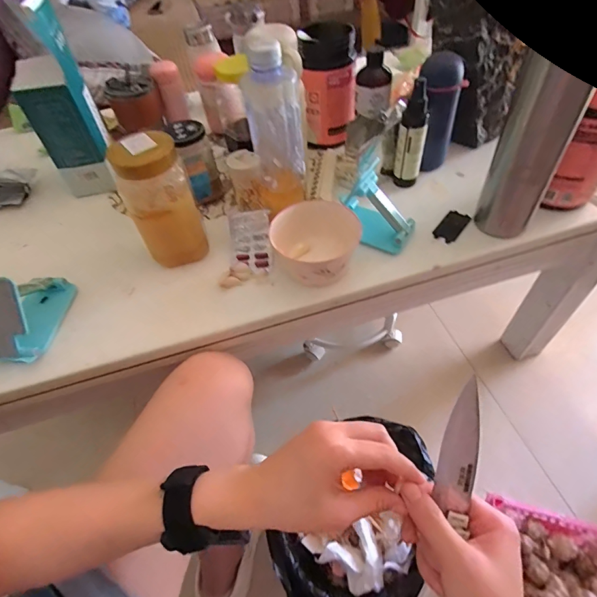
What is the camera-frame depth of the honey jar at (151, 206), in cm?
46.8
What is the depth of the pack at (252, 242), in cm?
51.5
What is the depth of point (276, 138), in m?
0.426
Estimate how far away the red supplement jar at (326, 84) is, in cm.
63.1
